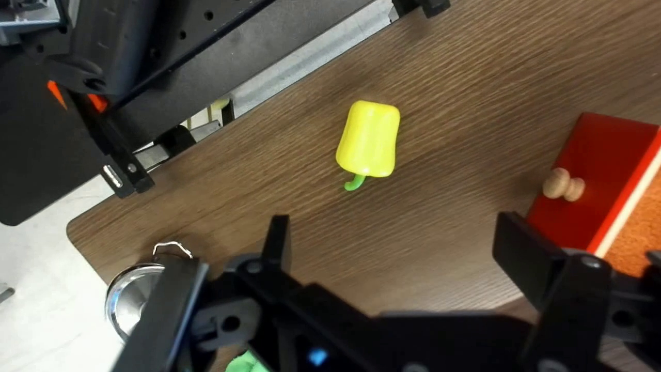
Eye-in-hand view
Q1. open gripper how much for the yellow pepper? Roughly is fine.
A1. My estimate is 5 cm.

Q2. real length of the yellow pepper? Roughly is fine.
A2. I'd guess 7 cm.

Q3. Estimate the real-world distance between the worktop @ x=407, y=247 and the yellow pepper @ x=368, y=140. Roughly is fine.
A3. It's about 12 cm.

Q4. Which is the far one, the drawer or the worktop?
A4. The worktop.

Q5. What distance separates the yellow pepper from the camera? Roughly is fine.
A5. 30 cm, roughly.

